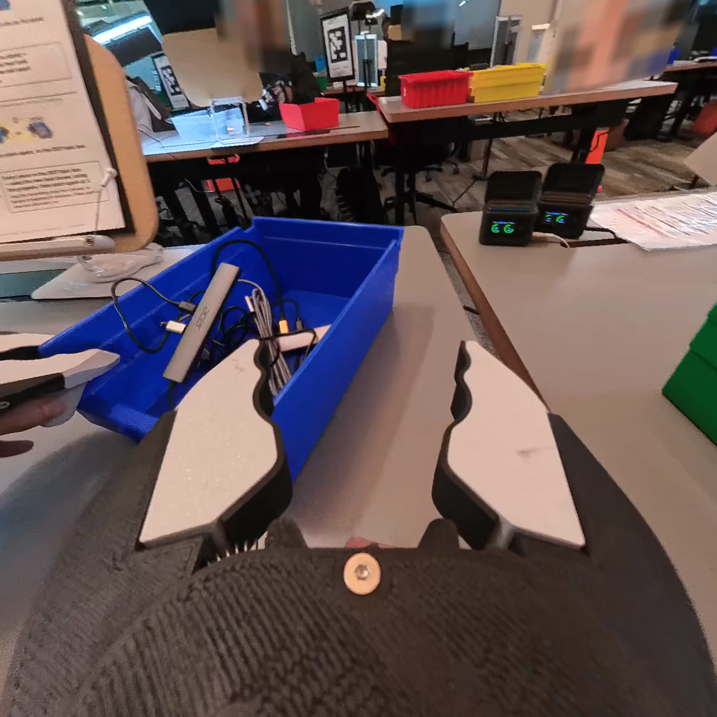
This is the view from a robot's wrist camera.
sensor-to-surface at (136, 320) distance: 0.3 meters
farther of the surface at (289, 93) and the surface at (584, 463): The surface at (289, 93)
the surface at (584, 463) ↔ the surface at (532, 58) distance: 2.4 meters
closer to camera (the surface at (532, 58) vs the surface at (25, 127)): The surface at (25, 127)
sensor-to-surface at (346, 189) distance: 1.6 meters
